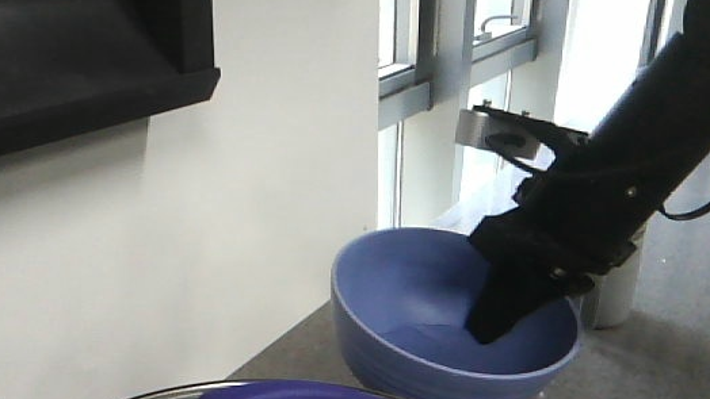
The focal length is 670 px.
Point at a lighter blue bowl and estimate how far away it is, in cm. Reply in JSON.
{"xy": [405, 283], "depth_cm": 47.2}
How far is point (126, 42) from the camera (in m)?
0.445
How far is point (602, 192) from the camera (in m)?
0.388
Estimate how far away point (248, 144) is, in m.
0.632
